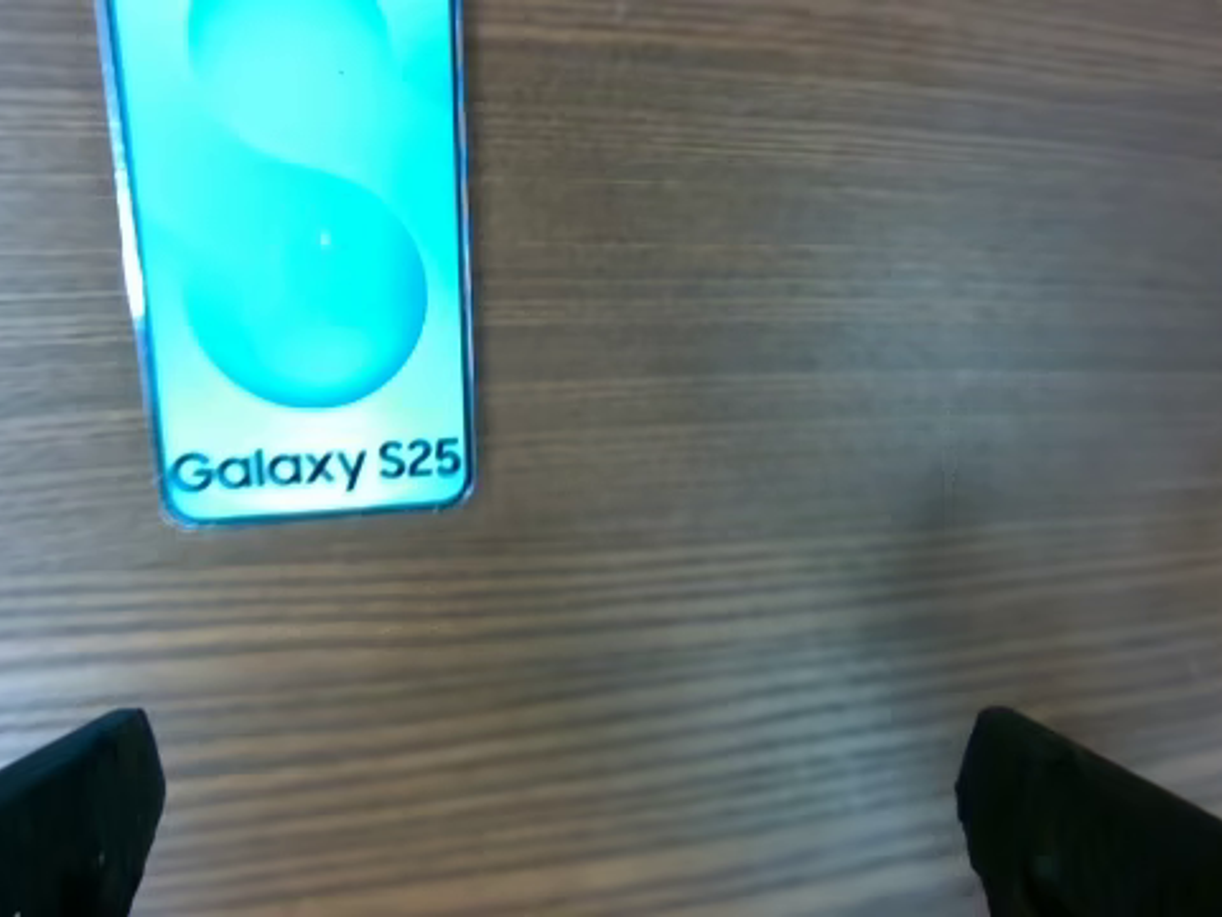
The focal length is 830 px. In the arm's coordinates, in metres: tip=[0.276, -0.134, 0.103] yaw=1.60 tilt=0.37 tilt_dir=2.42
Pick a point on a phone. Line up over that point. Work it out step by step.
Phone: pixel (286, 100)
Where the gripper would land: (444, 512)
Offset right in the image ≈ -0.032 m
Offset up in the image ≈ 0.092 m
Image right, in the arm's axes = (cos(yaw), sin(yaw)) = (cos(1.60), sin(1.60)) = (-0.029, 1.000)
Image up, in the arm's axes = (-sin(yaw), cos(yaw)) = (-1.000, -0.029)
Move = offset right × image right + offset up × image up = -0.032 × (-0.029, 1.000) + 0.092 × (-1.000, -0.029) = (-0.091, -0.035) m
Goal = tip + move = (0.276, -0.134) + (-0.091, -0.035) = (0.185, -0.169) m
Length of the move = √((-0.091)² + (-0.035)²) = 0.097 m
Already lined up (within 0.02 m)? 0.097 ≥ 0.02, so no
